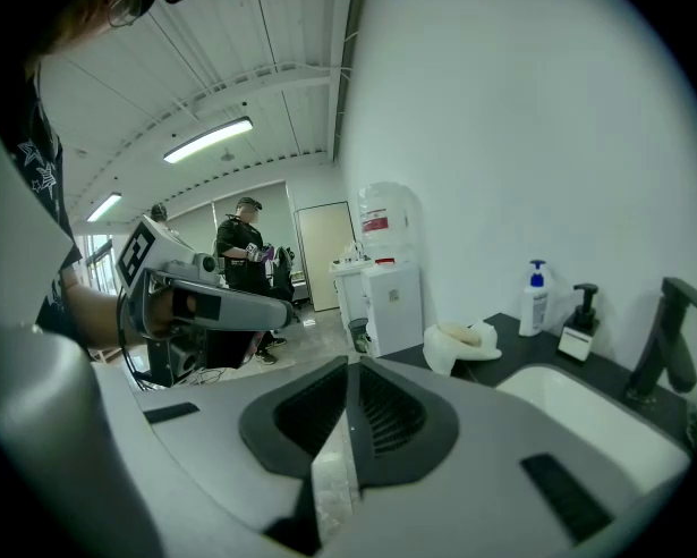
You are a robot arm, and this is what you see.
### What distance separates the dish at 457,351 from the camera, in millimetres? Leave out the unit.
251

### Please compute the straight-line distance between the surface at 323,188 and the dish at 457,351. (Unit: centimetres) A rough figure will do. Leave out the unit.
321

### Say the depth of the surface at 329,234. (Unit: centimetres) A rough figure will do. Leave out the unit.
280

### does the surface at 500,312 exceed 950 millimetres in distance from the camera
no

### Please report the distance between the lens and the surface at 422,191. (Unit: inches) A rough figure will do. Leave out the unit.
27

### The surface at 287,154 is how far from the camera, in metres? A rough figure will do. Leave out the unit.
2.60

